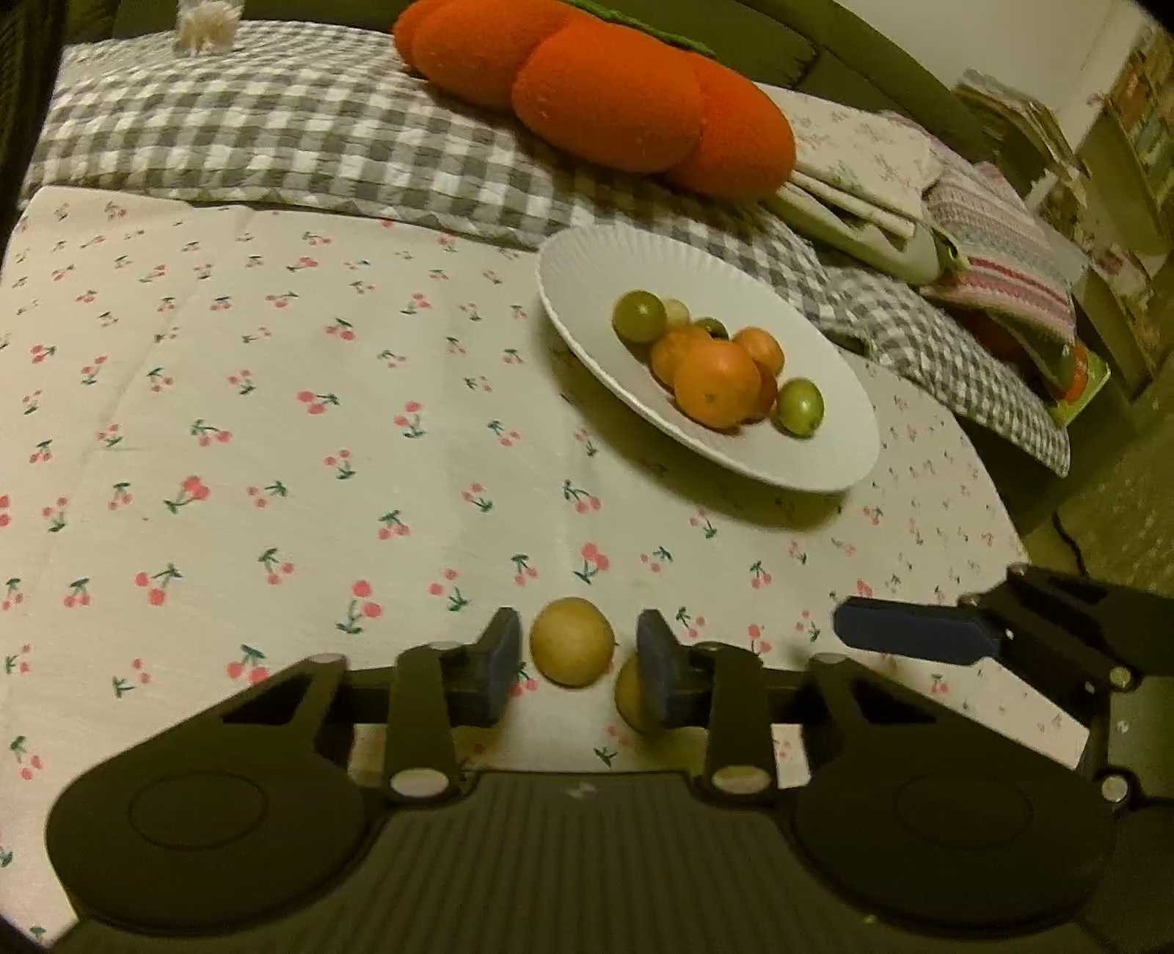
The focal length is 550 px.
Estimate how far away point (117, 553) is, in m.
0.132
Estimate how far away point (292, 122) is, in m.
0.253
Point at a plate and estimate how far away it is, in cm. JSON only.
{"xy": [588, 266], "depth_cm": 29.1}
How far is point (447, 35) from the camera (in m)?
0.264
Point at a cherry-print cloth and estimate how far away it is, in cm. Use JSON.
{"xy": [279, 435], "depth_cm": 18.6}
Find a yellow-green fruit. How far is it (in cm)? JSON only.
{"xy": [572, 641], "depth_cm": 16.1}
